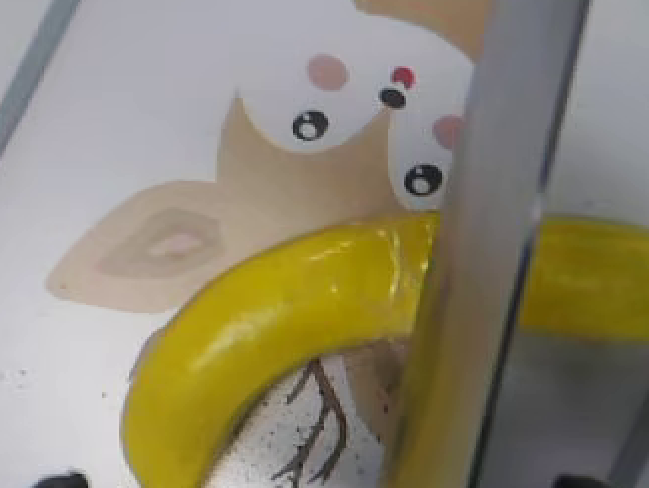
Query: What distance separates the banana seen at (273, 311) from the camera? In centimeters, please. Return JSON.
Result: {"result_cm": 26.3}
Query: Tell me the distance between the camera and the spot at (307, 70). In centimeters, please. Return JSON.
Result: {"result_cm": 30.2}
Query: I'd like the distance from the camera to the spot at (251, 467). In centimeters, please. Return JSON.
Result: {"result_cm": 29.0}
Query: From the camera's viewpoint, is the spot at (311, 287) closer in than the spot at (401, 14)? Return JSON.
Result: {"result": true}
Query: Tell me how far it is between the spot at (311, 287) and the banana seen at (273, 311). In centimeters, please. Return JSON.
Result: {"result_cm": 1.2}
Query: I need to know: is the spot at (6, 349) over 60 cm from the camera? Return JSON.
Result: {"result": false}
Query: What's the camera depth reading for the spot at (532, 449)? In centimeters, please. Return JSON.
Result: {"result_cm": 29.0}
